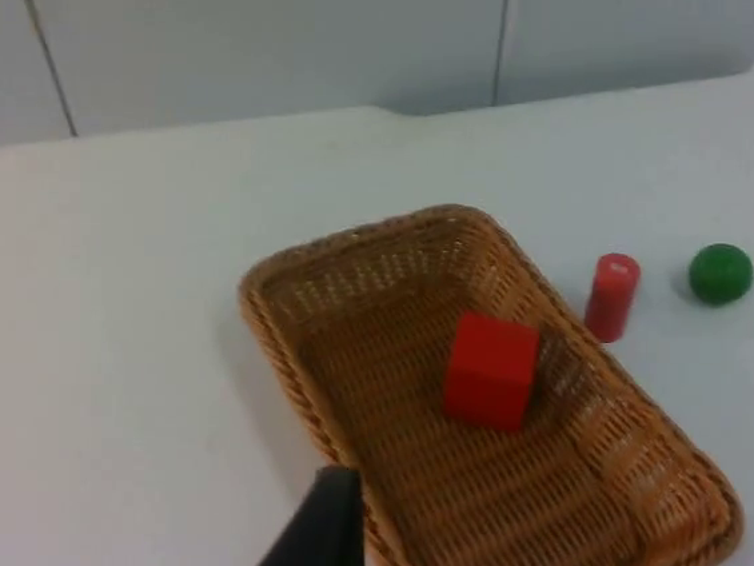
So in this shot, is the red block at <493, 358> right or left of the red cylinder?
Options: right | left
Answer:
left
one word, left or right: which side of the green ball is the basket at <597, 501> on in the picture?
Options: right | left
Answer:
left
Robot gripper fingers open to 3 cm: is the red block at <493, 358> too wide to fit between them?
Options: No | Yes
Answer:
Yes
